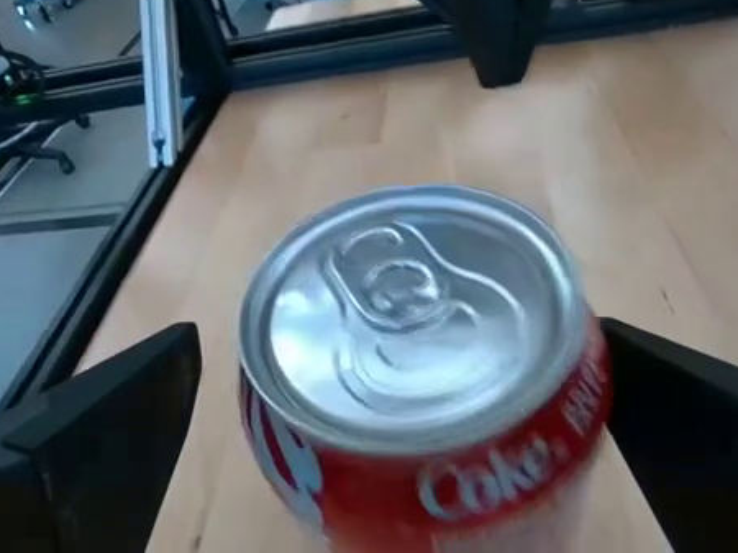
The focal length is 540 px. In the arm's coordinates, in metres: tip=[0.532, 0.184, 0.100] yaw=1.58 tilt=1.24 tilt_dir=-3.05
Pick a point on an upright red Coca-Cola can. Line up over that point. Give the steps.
Upright red Coca-Cola can: pixel (423, 374)
Going straight down, the gripper lands at: (390, 351)
Error right in the image ≈ 0.007 m
Error up in the image ≈ -0.021 m
Image right, in the arm's axes = (cos(yaw), sin(yaw)) = (cos(1.58), sin(1.58)) = (-0.009, 1.000)
Image up, in the arm's axes = (-sin(yaw), cos(yaw)) = (-1.000, -0.009)
Move = error right × image right + error up × image up = 0.007 × (-0.009, 1.000) + (-0.021) × (-1.000, -0.009) = (0.021, 0.007) m
Goal = tip + move = (0.532, 0.184) + (0.021, 0.007) = (0.553, 0.191) m
Length of the move = √(0.021² + 0.007²) = 0.022 m
Already lined up (within 0.02 m)? 0.022 ≥ 0.02, so no
